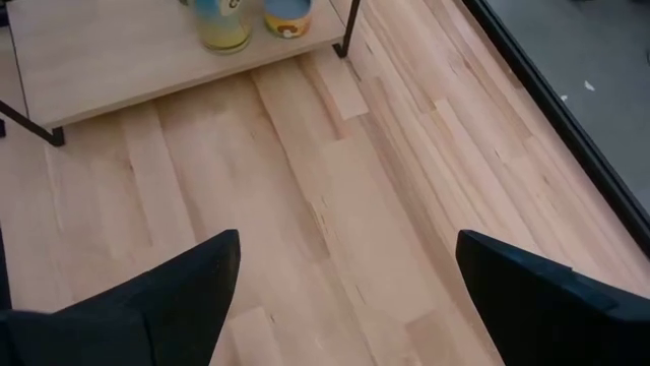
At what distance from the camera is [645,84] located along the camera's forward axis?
1673mm

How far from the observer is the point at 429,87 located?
497 millimetres

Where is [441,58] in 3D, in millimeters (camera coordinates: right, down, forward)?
(189, -200, 519)

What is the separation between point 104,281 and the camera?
36.3 cm

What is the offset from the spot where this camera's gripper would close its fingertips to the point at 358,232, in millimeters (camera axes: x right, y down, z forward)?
(34, 39, 300)

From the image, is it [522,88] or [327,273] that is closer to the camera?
[327,273]

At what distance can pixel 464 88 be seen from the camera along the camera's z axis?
502 millimetres

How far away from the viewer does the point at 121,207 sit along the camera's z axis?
393 mm

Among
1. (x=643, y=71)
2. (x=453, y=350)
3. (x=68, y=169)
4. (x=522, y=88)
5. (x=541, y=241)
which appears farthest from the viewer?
(x=643, y=71)

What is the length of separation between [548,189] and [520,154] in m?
0.061

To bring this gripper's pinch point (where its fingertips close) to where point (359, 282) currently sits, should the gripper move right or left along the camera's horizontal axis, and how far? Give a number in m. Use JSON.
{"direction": "right", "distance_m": 0.034}

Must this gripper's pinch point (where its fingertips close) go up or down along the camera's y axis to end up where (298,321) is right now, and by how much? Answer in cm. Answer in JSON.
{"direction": "down", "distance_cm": 13.3}

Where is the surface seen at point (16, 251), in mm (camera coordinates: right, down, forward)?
(-339, 73, 365)

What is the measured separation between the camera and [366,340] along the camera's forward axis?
36.9cm

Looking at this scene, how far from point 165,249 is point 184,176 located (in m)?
0.092

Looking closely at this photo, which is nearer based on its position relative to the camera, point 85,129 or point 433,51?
point 85,129

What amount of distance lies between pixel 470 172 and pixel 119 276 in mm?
455

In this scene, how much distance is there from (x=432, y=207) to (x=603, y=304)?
38.1 centimetres

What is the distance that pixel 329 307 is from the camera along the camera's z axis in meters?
0.377

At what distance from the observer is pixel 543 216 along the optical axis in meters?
0.443

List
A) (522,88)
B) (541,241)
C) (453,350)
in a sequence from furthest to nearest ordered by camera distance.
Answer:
(522,88) → (541,241) → (453,350)

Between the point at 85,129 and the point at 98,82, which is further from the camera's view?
the point at 85,129

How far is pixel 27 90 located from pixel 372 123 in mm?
420

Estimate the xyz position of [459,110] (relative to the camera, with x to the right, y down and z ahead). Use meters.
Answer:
(0.204, -0.111, 0.488)

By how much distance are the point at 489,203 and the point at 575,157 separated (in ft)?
0.542

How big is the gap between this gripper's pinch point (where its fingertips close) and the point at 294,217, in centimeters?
30.3

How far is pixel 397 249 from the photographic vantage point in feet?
1.335
